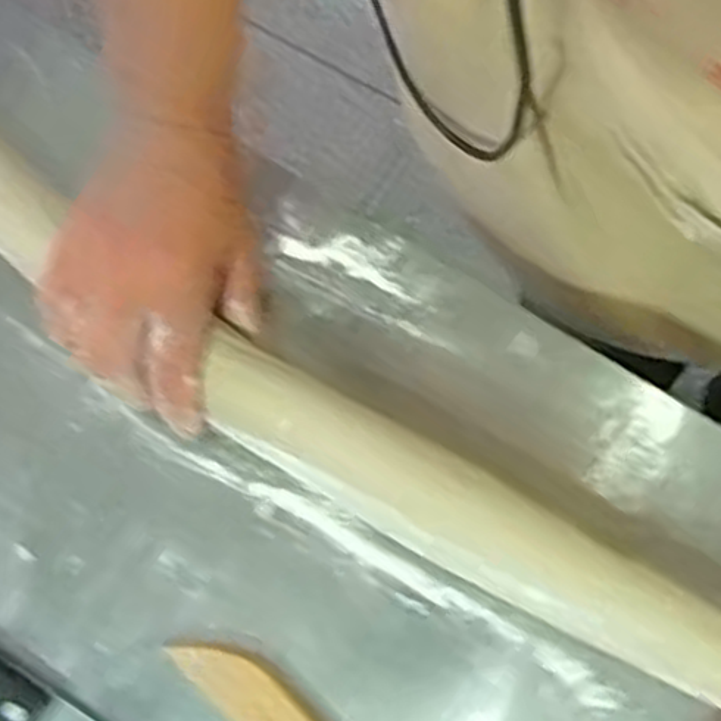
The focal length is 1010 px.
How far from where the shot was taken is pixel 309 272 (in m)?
0.562

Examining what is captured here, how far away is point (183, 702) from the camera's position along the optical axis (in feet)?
1.594

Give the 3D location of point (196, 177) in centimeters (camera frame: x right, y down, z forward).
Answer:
(-7.6, -8.5, 48.4)

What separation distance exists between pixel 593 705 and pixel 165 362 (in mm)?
266

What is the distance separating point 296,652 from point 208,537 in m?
0.077

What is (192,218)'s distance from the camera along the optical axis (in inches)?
19.05

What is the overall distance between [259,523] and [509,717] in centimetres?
15.7

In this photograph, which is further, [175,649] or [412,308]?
[412,308]

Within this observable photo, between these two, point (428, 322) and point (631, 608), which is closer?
point (631, 608)

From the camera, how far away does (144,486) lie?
0.531 meters

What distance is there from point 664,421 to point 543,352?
7.7 cm

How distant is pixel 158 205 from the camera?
1.588ft

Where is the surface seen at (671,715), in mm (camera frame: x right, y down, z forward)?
(152, 174, 477)

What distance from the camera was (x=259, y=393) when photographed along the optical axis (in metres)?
0.503

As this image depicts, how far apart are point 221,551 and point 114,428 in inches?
3.51

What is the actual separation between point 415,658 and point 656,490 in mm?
156

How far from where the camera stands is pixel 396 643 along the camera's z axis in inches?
19.27

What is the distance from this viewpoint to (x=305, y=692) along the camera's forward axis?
18.81 inches

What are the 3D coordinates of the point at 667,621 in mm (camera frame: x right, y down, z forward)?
(145, 123, 462)

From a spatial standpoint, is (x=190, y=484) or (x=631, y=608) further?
(x=190, y=484)

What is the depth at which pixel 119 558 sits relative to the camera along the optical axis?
0.517 m
